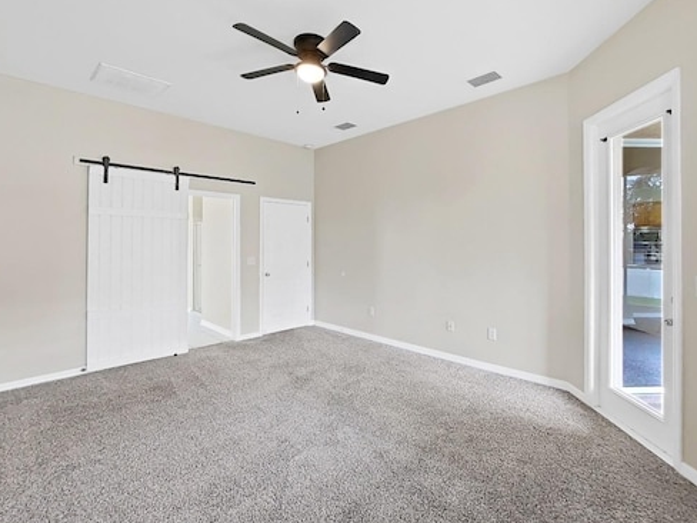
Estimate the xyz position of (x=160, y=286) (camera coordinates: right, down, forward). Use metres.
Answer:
(-2.24, 0.28, 4.51)

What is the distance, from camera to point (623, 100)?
94.5 inches

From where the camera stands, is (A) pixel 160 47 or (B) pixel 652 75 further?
(A) pixel 160 47

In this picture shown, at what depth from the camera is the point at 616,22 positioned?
7.64 ft

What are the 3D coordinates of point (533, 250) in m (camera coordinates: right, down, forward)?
(1.85, -0.12, 3.42)

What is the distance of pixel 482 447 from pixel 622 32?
3.13 metres

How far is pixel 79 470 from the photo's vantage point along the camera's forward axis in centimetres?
235

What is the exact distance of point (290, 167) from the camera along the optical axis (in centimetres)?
567

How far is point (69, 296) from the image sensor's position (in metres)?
3.93

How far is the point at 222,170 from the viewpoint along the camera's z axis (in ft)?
16.2

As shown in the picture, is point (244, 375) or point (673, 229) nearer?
point (673, 229)

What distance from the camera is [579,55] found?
9.12 feet

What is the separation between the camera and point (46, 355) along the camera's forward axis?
12.6 ft

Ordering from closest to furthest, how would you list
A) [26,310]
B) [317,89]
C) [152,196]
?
[317,89], [26,310], [152,196]

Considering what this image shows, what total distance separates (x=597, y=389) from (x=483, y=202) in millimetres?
2019

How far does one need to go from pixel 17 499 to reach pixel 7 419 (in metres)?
1.28

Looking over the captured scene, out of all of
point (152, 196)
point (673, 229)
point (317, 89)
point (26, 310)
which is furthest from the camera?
point (152, 196)

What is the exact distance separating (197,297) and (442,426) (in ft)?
19.0

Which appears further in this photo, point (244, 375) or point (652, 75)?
point (244, 375)

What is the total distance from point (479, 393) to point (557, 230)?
1685 millimetres

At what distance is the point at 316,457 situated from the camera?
2.38 meters

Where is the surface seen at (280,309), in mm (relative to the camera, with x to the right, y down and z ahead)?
(-1020, 714, 5674)

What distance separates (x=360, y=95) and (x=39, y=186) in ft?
10.9
